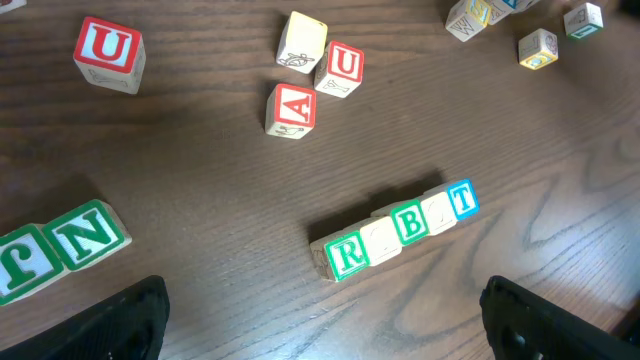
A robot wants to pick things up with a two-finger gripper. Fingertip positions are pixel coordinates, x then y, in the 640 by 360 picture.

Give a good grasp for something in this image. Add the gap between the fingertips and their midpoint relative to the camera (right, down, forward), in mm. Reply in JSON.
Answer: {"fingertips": [[510, 39], [549, 67]], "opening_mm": 69, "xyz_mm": [254, -154, 392]}

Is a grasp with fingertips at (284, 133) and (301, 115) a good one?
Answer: No

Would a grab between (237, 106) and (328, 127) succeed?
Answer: Yes

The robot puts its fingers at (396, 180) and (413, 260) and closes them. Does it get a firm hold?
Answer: Yes

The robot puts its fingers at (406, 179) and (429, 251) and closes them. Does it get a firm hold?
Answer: Yes

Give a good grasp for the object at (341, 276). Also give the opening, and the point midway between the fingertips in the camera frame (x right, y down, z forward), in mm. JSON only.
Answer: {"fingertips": [[382, 193], [404, 252]], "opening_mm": 53, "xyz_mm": [60, 36, 277]}

